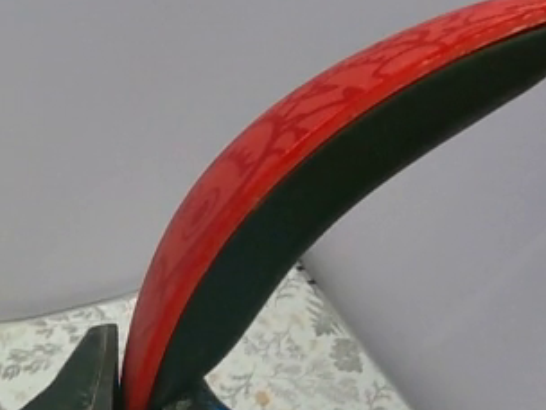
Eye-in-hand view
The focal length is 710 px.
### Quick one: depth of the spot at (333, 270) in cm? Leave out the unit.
111.9

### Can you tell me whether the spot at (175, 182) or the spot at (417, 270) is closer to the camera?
spot at (175, 182)

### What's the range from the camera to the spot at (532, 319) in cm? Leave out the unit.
91.7

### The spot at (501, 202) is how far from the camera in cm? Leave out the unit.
93.5

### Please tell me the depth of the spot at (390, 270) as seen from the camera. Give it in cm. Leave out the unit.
104.7

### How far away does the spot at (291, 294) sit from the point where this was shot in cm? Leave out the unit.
105.0

